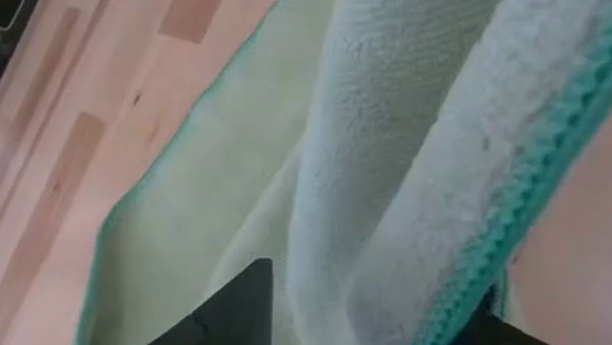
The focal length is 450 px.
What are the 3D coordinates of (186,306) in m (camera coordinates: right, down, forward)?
(-0.065, 0.073, 0.237)

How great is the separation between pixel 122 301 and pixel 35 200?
0.136 meters

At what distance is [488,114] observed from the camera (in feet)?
0.224

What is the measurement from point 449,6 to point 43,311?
0.311 m

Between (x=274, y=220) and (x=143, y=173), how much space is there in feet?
0.365

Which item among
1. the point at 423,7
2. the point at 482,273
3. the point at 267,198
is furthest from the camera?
the point at 267,198

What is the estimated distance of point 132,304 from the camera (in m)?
0.252

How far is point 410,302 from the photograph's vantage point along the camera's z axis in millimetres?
83

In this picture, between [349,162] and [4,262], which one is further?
[4,262]

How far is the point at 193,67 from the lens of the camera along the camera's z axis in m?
0.290

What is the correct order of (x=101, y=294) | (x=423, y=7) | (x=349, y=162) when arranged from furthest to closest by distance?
(x=101, y=294), (x=349, y=162), (x=423, y=7)

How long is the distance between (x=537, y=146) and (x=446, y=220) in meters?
0.020

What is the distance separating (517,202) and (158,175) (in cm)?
23.7

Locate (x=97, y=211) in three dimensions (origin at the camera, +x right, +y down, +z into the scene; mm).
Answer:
(-141, 26, 293)

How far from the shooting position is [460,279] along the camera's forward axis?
0.073m

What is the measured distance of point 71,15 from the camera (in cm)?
37.7

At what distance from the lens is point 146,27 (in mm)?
324

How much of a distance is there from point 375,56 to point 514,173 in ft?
0.186

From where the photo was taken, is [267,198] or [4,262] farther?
[4,262]

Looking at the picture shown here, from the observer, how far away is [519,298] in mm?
172

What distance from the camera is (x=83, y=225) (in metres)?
0.295

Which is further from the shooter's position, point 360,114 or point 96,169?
point 96,169

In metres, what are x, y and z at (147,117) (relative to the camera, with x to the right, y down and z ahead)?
(-0.107, -0.037, 0.297)
